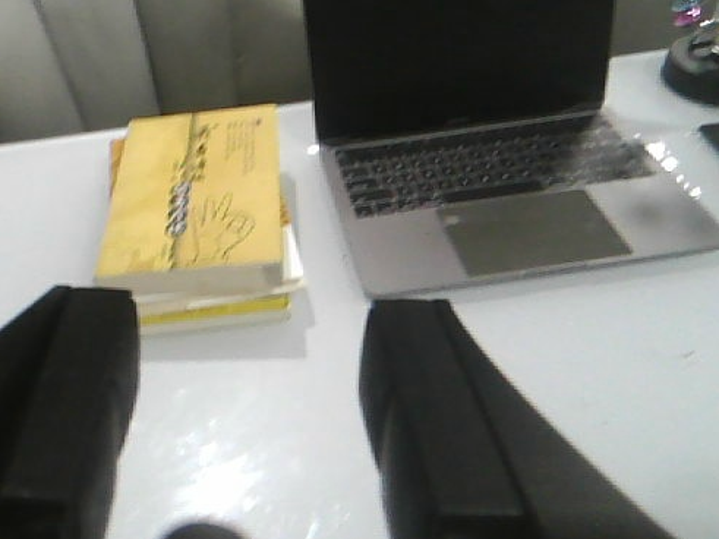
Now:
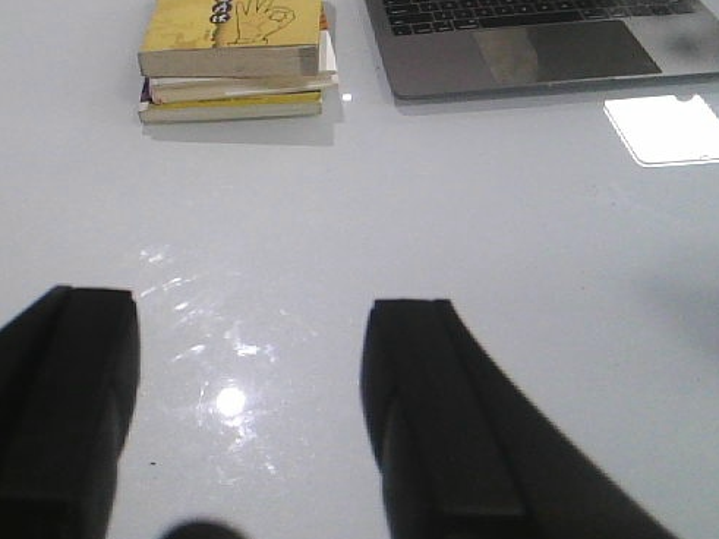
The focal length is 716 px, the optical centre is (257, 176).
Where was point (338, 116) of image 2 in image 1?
[309, 319]
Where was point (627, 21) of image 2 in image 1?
[590, 189]
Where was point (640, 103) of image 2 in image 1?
[614, 290]
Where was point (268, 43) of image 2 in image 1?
[229, 261]
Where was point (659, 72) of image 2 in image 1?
[630, 253]
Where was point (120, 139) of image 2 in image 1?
hidden
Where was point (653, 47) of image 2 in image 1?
[620, 221]
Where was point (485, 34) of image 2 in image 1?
[449, 212]
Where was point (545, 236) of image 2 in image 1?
hidden
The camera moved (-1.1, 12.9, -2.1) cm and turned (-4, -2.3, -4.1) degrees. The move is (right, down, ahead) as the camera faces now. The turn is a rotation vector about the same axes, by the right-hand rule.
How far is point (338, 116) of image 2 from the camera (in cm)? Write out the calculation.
Match in image 1: (309, 319)
Lens distortion: small
Corrected for the turn = (309, 319) rotated by (4, 2.3, 4.1) degrees = (329, 272)
Parallax in y = 272 - 116 = 156 px
Pixels from centre = 272 - 176 = 96 px
Depth = (focal length * move down - pixels from centre * move ahead) / parallax = (716 * 12.9 - 96 * (-2.1)) / 156 = (9236.4 - (-201.6)) / 156 = 9438 / 156 = 60.5 cm
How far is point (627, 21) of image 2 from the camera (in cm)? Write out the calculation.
Match in image 1: (590, 189)
Lens distortion: small
Corrected for the turn = (590, 189) rotated by (4, 2.3, 4.1) degrees = (626, 164)
Parallax in y = 164 - 21 = 143 px
Pixels from centre = 164 - 176 = -12 px
Depth = (focal length * move down - pixels from centre * move ahead) / parallax = (716 * 12.9 - (-12) * (-2.1)) / 143 = (9236.4 - 25.2) / 143 = 9211.2 / 143 = 64.4 cm
